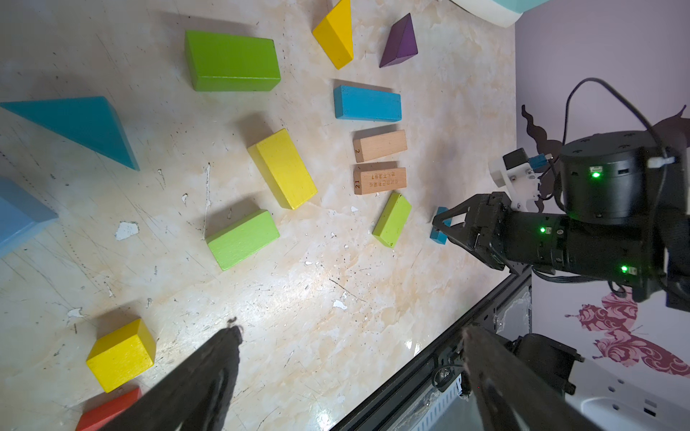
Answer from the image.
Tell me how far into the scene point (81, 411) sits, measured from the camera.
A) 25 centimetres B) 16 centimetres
B

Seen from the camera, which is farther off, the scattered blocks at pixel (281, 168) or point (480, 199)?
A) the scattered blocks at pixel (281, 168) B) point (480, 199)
B

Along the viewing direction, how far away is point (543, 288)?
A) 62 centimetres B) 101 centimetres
A

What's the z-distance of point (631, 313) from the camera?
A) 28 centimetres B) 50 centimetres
B

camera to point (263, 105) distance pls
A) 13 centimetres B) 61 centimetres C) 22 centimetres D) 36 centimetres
C

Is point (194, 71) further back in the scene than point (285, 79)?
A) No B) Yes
A

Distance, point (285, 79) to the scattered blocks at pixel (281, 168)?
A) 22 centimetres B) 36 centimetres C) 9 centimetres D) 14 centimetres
C

